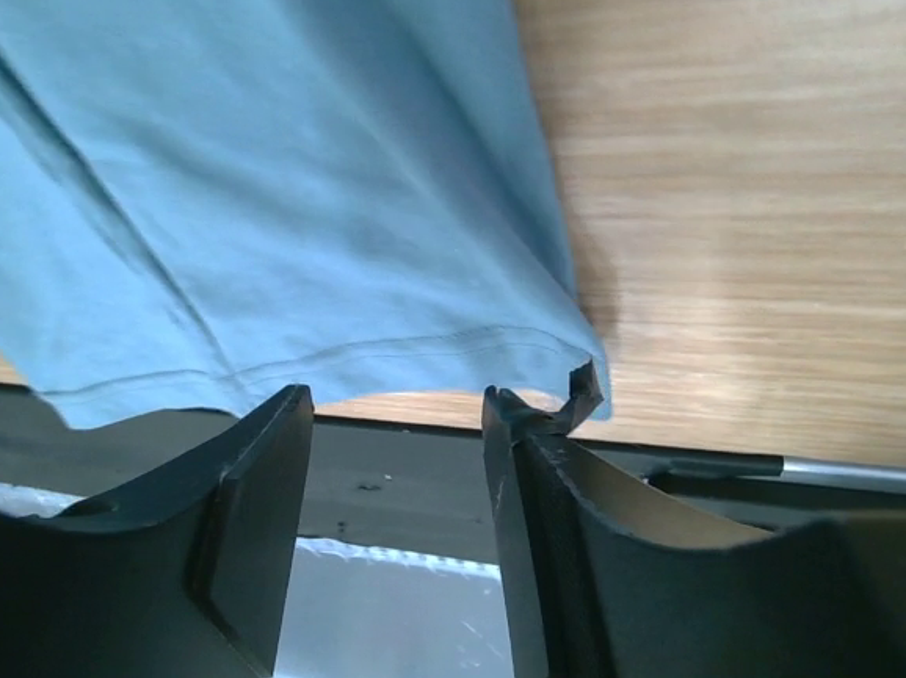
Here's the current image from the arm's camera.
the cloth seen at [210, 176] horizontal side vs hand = left
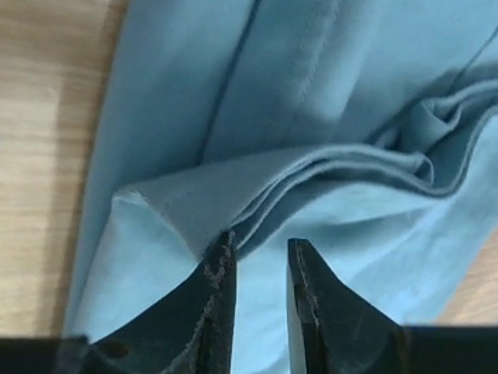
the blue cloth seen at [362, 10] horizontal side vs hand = right
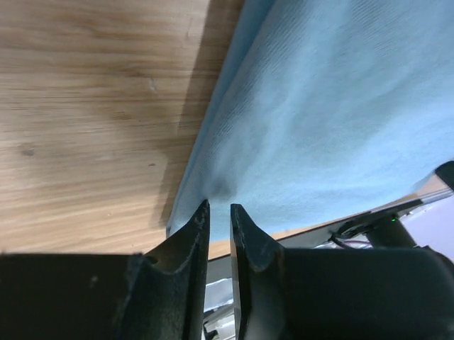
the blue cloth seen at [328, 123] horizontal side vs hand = right
